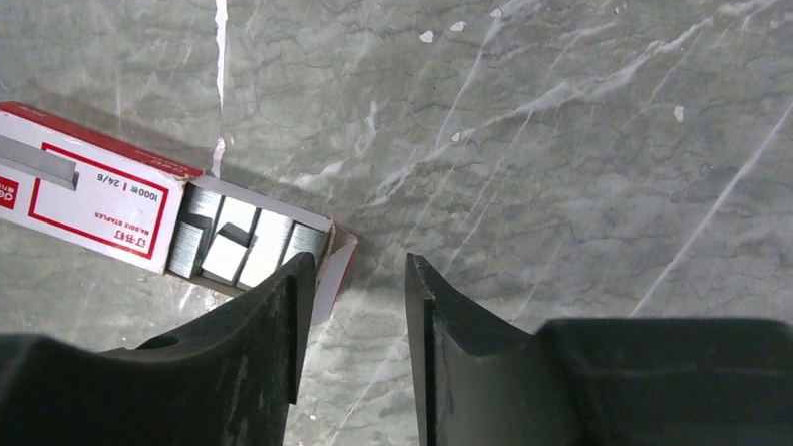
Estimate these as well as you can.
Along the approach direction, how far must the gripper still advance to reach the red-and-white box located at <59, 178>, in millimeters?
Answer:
About 18 millimeters along the axis.
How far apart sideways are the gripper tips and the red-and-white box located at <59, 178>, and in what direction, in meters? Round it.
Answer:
0.10 meters to the left, more or less.
